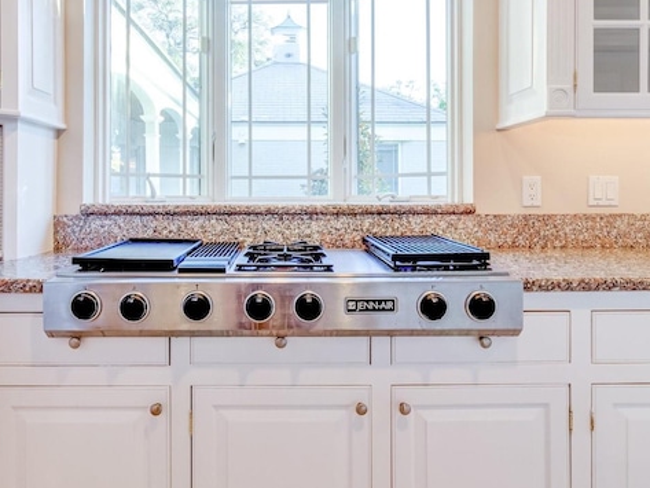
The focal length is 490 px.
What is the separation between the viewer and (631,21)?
1.49 meters

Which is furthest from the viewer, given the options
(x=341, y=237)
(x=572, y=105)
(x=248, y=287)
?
(x=341, y=237)

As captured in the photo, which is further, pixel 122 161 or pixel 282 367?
pixel 122 161

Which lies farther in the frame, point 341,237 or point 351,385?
point 341,237

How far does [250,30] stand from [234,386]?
1.50 meters

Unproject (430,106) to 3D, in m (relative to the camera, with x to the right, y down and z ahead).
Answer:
(0.43, -0.56, 2.00)

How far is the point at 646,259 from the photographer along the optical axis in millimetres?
1584

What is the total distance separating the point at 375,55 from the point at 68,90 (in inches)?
47.6

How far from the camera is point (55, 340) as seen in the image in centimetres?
118

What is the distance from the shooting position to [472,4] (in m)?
1.81

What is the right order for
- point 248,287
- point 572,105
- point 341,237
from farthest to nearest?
point 341,237, point 572,105, point 248,287

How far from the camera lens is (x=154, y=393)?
120cm

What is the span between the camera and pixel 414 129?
2.03m

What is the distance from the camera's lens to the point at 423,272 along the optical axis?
1.23 metres

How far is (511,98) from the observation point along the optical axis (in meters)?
1.74

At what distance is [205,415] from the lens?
1217mm

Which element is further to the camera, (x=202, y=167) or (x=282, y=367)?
(x=202, y=167)

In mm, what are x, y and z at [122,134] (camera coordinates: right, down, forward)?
(-807, -440, 1910)

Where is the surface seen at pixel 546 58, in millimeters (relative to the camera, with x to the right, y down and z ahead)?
(665, -561, 1491)

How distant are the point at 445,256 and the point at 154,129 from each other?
1316 mm

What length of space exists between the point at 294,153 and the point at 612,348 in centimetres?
133

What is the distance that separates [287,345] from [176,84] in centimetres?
130

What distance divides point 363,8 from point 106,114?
1138 millimetres
